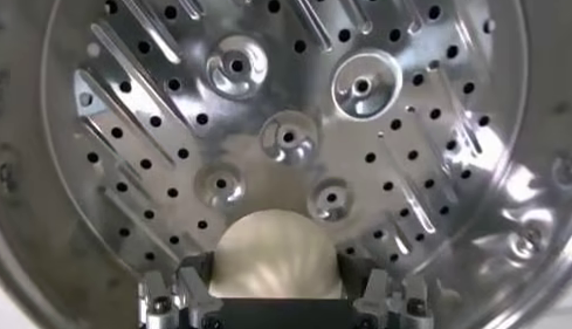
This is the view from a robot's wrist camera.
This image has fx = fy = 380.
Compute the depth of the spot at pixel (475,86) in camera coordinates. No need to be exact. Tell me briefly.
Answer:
0.23 metres or so.
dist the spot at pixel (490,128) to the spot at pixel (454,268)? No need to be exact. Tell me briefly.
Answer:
roughly 0.09 metres
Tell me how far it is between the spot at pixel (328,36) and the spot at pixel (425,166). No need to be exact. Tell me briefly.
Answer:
Around 0.10 metres, point to point.
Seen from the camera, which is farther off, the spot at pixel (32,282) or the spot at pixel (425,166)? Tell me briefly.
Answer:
the spot at pixel (425,166)
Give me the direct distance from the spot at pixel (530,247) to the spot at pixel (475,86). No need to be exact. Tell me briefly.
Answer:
roughly 0.10 metres
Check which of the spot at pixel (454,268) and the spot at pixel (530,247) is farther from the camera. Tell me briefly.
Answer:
The spot at pixel (454,268) is farther.
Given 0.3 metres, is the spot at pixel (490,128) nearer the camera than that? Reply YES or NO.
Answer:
YES
